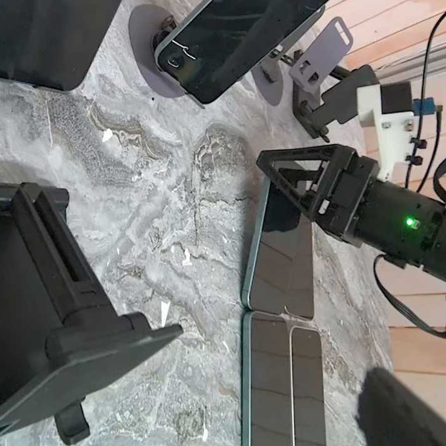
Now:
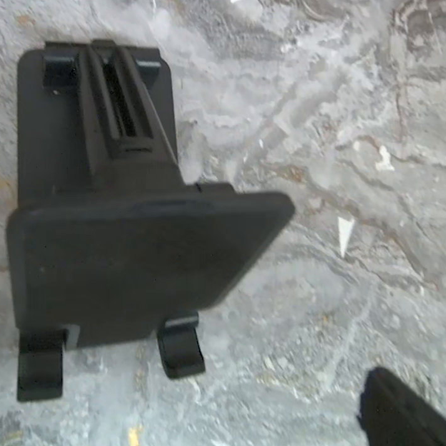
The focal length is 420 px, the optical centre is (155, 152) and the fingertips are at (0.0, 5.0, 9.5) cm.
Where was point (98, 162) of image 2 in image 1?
[64, 305]
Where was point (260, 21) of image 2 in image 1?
[120, 157]
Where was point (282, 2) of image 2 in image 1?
[133, 144]
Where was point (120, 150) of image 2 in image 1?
[76, 294]
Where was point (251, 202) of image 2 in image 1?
[165, 333]
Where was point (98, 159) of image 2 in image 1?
[63, 302]
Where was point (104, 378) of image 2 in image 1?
out of view
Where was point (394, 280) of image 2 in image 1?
[189, 342]
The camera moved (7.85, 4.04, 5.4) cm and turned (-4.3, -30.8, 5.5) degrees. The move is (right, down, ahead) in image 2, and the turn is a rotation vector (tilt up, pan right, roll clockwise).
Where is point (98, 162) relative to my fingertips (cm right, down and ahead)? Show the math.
Match in image 1: (64, 305)
Lens distortion: small
With the camera's turn undone = (64, 305) rotated by (4.3, 30.8, -5.5) degrees = (310, 272)
Parallax in x = 310 - 98 = 212 px
Pixels from centre = 310 - 155 = 155 px
Depth = (focal length · move right - pixels from centre · move ahead) / parallax = (420 · 7.85 - 155 · 5.4) / 212 = (3297 - 837) / 212 = 2460 / 212 = 11.6 cm
Right of the camera = (x - centre x) · depth / focal length = (98 - 155) · 11.6 / 420 = -1.6 cm
Down from the camera = (y - centre y) · depth / focal length = (162 - 152) · 11.6 / 420 = 0.3 cm
From the fingertips = (right, down, depth) - fingertips = (-1.6, 0.3, 11.6) - (0.0, 5.0, 9.5) = (-1.6, -4.7, 2.1) cm
Would the fingertips close on that exact spot? no
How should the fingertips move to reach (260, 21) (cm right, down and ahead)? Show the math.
Match in image 1: (120, 157)
Lens distortion: small
With the camera's turn undone = (120, 157) rotated by (4.3, 30.8, -5.5) degrees = (359, 115)
Parallax in x = 359 - 260 = 99 px
Pixels from centre = 359 - 155 = 204 px
Depth = (focal length · move right - pixels from centre · move ahead) / parallax = (420 · 7.85 - 204 · 5.4) / 99 = (3297 - 1101.6) / 99 = 2195.4 / 99 = 22.2 cm
Right of the camera ≈ 5.6 cm
Down from the camera ≈ -6.5 cm
From the fingertips = (right, down, depth) - fingertips = (5.6, -6.5, 22.2) - (0.0, 5.0, 9.5) = (5.6, -11.5, 12.7) cm
Would the fingertips close on that exact spot? no
